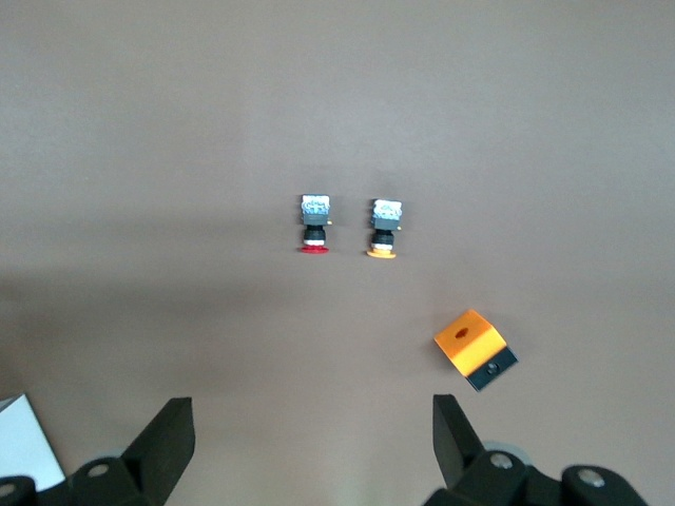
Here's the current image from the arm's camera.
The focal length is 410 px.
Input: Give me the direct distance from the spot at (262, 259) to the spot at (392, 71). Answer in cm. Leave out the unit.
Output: 30.1
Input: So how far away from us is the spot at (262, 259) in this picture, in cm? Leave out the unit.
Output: 55.8
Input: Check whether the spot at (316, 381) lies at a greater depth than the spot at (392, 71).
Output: yes
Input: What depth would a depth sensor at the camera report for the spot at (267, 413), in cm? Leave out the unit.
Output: 60.5
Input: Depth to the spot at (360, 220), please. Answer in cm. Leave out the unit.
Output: 55.8
